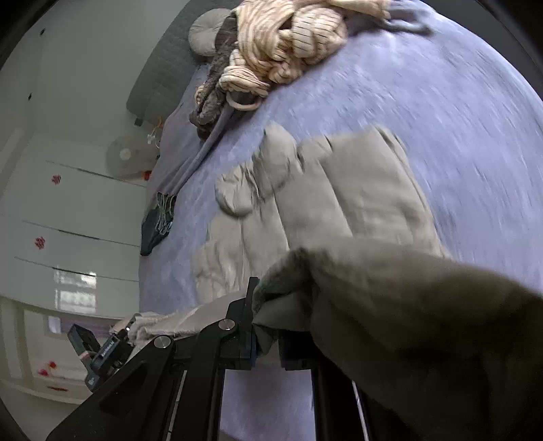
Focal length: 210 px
Compared with the spot at pixel x=227, y=83, is the spot at pixel x=123, y=293 farther from the camera?
[A] No
[B] Yes
Answer:
[B]
Would you say the spot at pixel x=276, y=197 or the spot at pixel x=193, y=61 is farther from the camera?
[A] the spot at pixel x=193, y=61
[B] the spot at pixel x=276, y=197
Answer:
[A]
In three-dimensional space, how far apart are the spot at pixel x=227, y=83 and the spot at pixel x=193, y=61?
[A] 13.9 inches
[B] 30.4 inches
[C] 44.9 inches
[D] 20.6 inches
Answer:
[C]
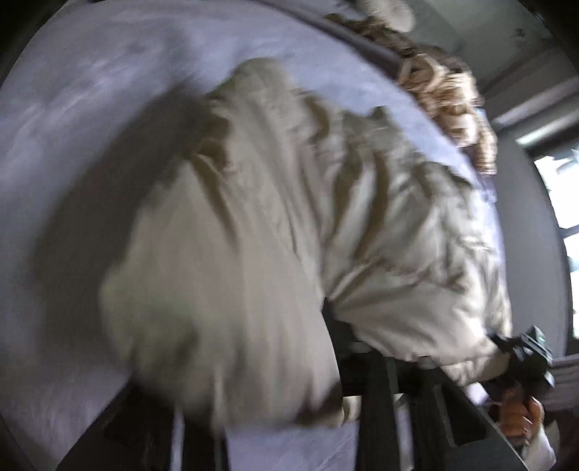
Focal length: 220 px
Compared with the beige jacket at pixel x=290, y=225, is the spot at pixel x=156, y=115 farther from the camera?
[A] Yes
[B] No
Answer:
[A]
In three-dimensional space, how far apart are the spot at pixel x=156, y=115 and the beige jacket at pixel x=290, y=225?
[A] 1.6 inches
[B] 6.4 inches
[C] 3.3 inches
Answer:
[B]
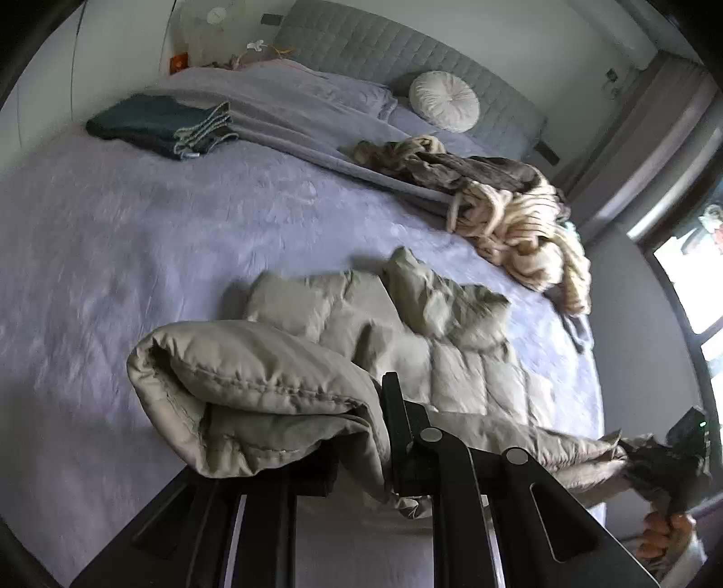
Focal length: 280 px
Compared with the beige quilted puffer jacket at pixel x=407, y=326, is the cream striped garment at pixel x=520, y=226 farther from the camera?
[A] Yes
[B] No
Answer:
[A]
In three-dimensional space, how far apart are the spot at pixel x=307, y=192 and the cream striped garment at pixel x=520, y=226?
[A] 73.5 inches
[B] 30.6 inches
[C] 47.4 inches
[D] 19.7 inches
Answer:
[D]
